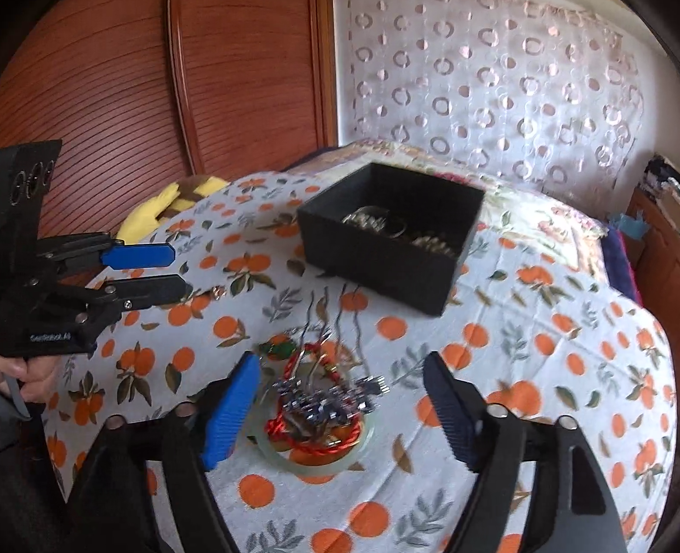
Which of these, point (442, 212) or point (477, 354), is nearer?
point (477, 354)

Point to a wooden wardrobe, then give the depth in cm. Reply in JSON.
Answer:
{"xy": [169, 103], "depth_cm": 59.4}

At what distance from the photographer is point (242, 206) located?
33.9 cm

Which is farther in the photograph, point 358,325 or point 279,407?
point 358,325

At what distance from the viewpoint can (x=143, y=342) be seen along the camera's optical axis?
179 mm

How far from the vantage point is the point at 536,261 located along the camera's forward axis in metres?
0.226

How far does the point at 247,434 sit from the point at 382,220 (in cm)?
22.2

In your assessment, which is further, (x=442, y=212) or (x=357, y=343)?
(x=442, y=212)

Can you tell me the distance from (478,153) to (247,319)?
80.15 inches

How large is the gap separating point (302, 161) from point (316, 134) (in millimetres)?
217

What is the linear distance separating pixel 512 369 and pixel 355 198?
210 mm

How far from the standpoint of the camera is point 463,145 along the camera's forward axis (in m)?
1.663

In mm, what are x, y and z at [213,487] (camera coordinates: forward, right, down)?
(103, -72, 118)

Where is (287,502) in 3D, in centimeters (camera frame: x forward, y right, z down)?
(10.1, -2.8, 11.7)

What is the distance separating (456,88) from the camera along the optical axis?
141.6cm

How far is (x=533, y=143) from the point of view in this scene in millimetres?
1332

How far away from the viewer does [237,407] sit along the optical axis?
0.078 m

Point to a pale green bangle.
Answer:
[308,463]

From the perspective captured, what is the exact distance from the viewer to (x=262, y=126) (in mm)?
934
